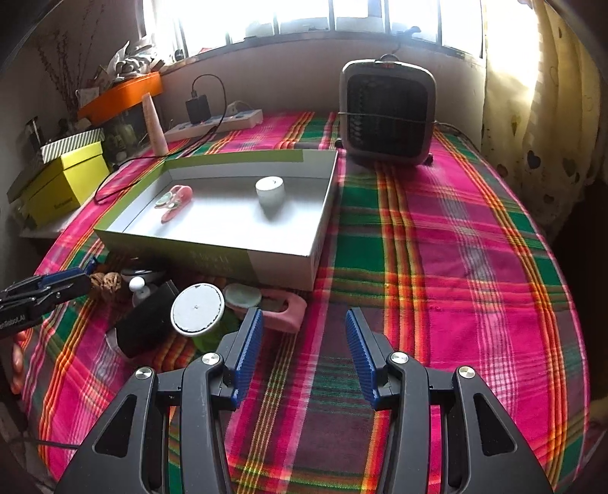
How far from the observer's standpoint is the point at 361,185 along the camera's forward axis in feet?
0.784

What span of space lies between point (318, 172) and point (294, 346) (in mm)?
185

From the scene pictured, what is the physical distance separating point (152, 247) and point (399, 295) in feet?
0.634

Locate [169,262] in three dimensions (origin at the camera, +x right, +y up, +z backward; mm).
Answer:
(-112, -6, -175)

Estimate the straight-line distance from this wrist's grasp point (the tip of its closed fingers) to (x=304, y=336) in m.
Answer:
0.013

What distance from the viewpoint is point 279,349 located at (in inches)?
5.11

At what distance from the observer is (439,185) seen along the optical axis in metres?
0.236

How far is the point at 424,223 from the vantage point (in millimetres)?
191

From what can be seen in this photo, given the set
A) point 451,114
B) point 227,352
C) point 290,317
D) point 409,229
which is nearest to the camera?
point 227,352

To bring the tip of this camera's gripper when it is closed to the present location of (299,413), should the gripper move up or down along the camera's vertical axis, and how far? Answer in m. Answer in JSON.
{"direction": "down", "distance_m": 0.047}

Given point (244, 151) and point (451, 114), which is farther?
point (451, 114)

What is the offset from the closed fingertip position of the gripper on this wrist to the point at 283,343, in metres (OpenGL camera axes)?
(-0.012, -0.016, -0.003)

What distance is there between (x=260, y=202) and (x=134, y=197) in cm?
17.1

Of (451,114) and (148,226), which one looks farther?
(451,114)

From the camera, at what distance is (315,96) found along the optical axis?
0.494m

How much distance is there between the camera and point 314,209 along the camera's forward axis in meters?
0.212

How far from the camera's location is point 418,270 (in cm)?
15.8

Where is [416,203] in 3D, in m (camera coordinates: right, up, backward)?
(0.116, 0.052, -0.213)

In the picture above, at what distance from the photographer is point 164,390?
6.1 centimetres

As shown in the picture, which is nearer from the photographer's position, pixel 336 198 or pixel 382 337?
pixel 382 337

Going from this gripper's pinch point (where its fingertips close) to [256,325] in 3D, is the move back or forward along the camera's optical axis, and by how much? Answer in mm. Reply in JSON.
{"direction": "back", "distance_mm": 25}

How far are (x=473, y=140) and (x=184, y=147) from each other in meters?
0.728

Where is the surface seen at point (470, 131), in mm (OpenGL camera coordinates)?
(455, 335, -445)

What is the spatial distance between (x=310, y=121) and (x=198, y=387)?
0.489 m

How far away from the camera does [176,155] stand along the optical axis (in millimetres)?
381

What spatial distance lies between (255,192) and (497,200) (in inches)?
11.86

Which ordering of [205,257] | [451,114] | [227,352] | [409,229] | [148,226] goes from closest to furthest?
1. [227,352]
2. [205,257]
3. [409,229]
4. [148,226]
5. [451,114]
